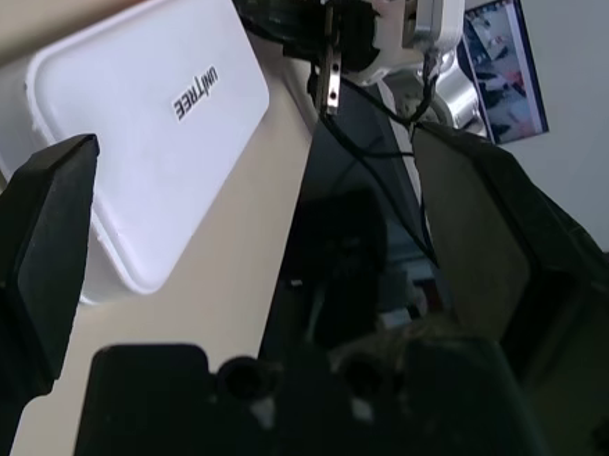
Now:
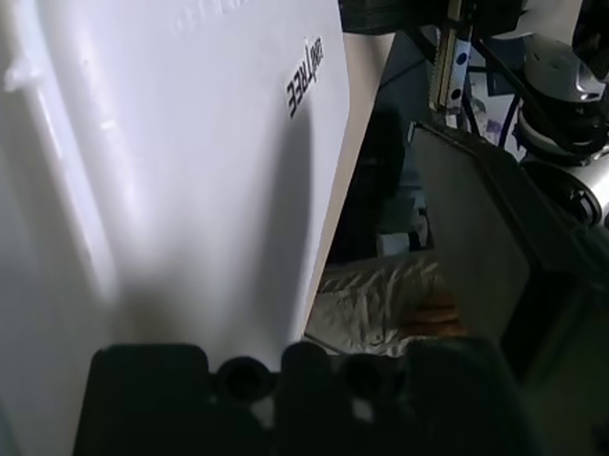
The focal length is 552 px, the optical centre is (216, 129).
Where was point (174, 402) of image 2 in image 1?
on the gripper
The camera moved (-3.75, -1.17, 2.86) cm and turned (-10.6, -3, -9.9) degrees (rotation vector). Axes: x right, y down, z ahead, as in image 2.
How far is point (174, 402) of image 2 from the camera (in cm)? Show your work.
Same point in image 1: it moves with the camera, so can't triangulate
Estimated depth ≈ 5.8 cm
